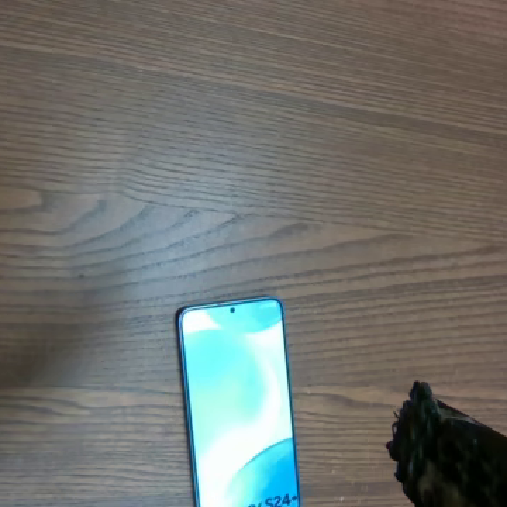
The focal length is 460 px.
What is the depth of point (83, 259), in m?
0.29
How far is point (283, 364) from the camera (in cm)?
31.8
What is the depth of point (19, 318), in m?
0.28
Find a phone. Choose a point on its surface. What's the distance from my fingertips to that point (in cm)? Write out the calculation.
Where the fingertips would meet: pixel (183, 415), depth ≈ 9.5 cm
Phone: pixel (233, 337), depth ≈ 30.9 cm
Ahead = object depth - fingertip depth = 30.9 - 9.5 = 21.4 cm
Right of the fingertips ≈ 3.1 cm
Down from the fingertips ≈ 2.2 cm
Distance = sqrt(ahead^2 + right^2 + down^2) = sqrt(21.4^2 + 3.1^2 + 2.2^2) = 21.7 cm
